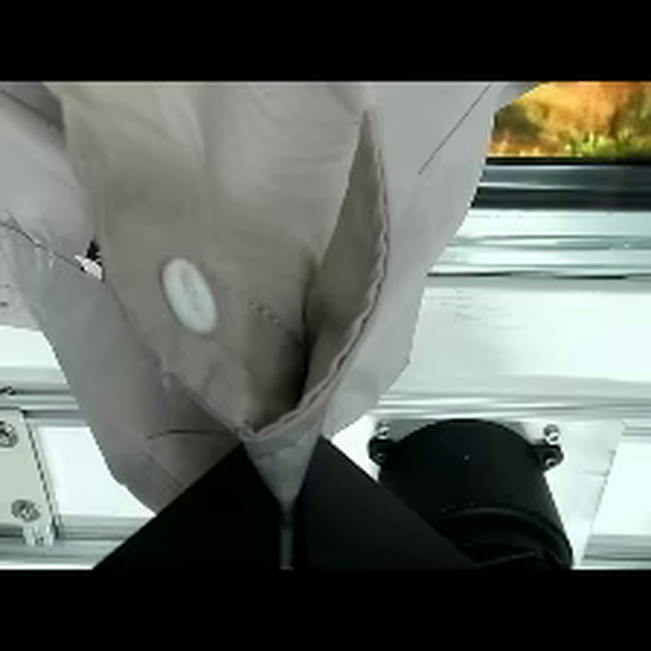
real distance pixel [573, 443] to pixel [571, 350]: 2.8 inches
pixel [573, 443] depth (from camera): 16.6 inches
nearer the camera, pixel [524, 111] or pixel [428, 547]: pixel [428, 547]
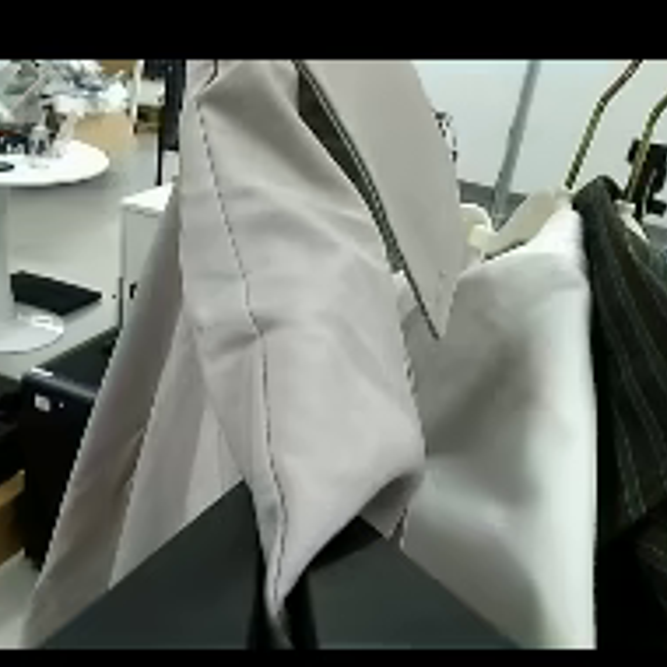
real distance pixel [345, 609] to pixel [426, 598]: 0.4 inches
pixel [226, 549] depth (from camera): 4.8 inches
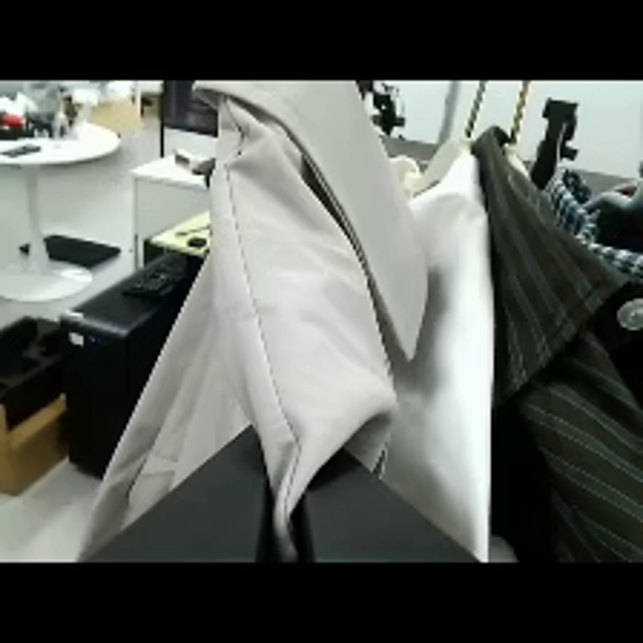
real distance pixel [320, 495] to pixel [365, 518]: 0.5 inches
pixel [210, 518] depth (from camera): 4.4 inches
